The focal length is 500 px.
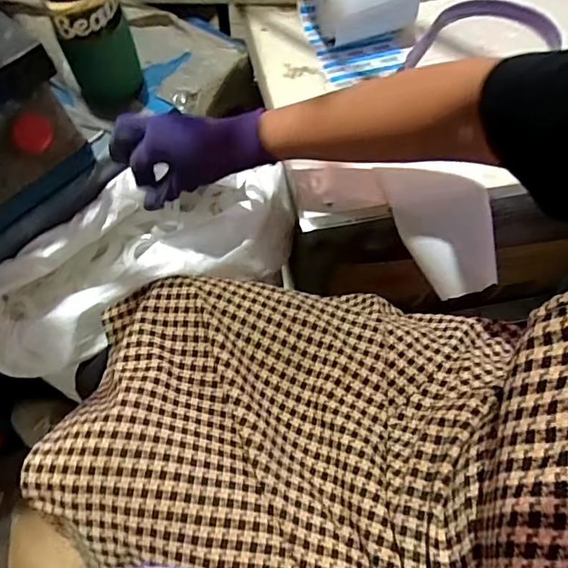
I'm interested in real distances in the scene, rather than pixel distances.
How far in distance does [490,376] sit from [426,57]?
475 millimetres

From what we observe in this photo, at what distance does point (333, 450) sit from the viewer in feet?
1.43

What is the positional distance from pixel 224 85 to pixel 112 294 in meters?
0.34

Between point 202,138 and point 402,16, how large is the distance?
15.57 inches

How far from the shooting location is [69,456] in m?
0.39

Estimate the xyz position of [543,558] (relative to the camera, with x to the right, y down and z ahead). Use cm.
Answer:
(11.8, 12.7, 23.3)

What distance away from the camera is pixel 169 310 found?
50.1 cm

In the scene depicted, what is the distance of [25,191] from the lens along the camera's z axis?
1.819 feet

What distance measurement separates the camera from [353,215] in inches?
22.36

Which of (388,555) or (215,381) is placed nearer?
(388,555)

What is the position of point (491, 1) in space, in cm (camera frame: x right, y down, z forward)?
(30.3, -41.7, 79.1)

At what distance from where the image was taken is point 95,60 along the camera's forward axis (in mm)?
622

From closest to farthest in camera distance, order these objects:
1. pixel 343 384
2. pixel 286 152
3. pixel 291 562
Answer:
pixel 291 562 → pixel 343 384 → pixel 286 152

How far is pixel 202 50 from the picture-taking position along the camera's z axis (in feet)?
2.40

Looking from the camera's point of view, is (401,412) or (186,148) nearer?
(401,412)

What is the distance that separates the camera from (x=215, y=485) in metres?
0.39

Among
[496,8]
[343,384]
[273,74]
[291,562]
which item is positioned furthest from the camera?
[496,8]

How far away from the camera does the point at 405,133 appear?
1.520 ft

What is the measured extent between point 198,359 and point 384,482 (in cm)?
20.2

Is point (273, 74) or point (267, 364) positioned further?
point (273, 74)

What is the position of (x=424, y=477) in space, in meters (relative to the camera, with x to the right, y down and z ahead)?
(0.106, 0.150, 0.386)

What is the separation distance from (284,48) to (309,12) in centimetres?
10.6

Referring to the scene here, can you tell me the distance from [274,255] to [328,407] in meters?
0.23
